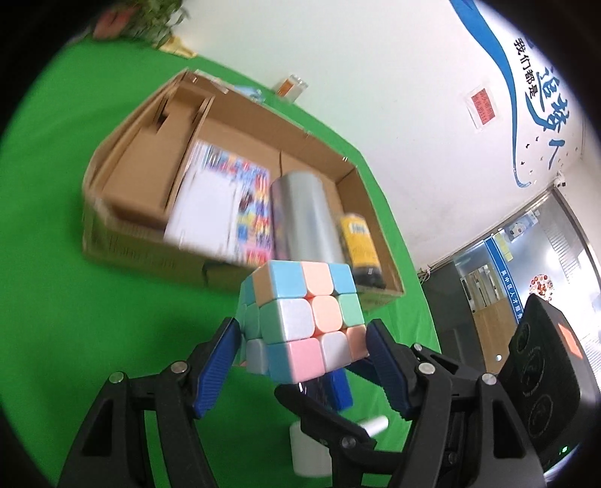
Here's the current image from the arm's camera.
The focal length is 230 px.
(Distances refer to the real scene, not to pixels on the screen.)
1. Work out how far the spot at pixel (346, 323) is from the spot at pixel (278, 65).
93.6 centimeters
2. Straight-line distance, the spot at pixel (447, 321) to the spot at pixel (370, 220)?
Somewhere around 214.1 centimeters.
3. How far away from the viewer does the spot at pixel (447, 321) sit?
194.0 centimeters, roughly.
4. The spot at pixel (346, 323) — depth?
The depth is 11.4 centimeters.
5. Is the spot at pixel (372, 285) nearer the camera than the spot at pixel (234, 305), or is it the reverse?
It's the spot at pixel (234, 305).
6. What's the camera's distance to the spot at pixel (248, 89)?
I'd estimate 59.0 centimeters.
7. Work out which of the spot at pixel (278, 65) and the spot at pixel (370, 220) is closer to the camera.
The spot at pixel (370, 220), I think.
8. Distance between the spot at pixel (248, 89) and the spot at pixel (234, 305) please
Around 70.3 centimeters.
